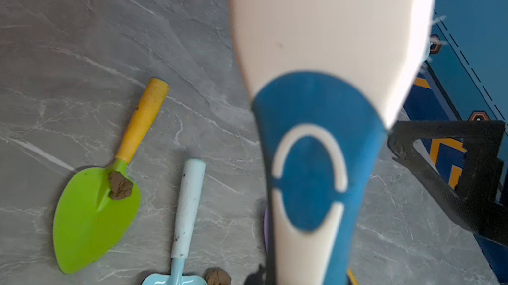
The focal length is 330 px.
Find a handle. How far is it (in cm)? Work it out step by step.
Pixel: (155, 93)
Opposite edges: (122, 159), (162, 80)
Size in pixels = √((162 - 122)² + (159 - 80)²) = 89 px
True size ≈ 9.7 cm
Distance from the camera = focal length × true size / size in pixels = 330 × 9.7 / 89 = 36.0 cm
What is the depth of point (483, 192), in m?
0.201
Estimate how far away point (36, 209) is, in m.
0.314
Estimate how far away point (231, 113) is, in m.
0.492
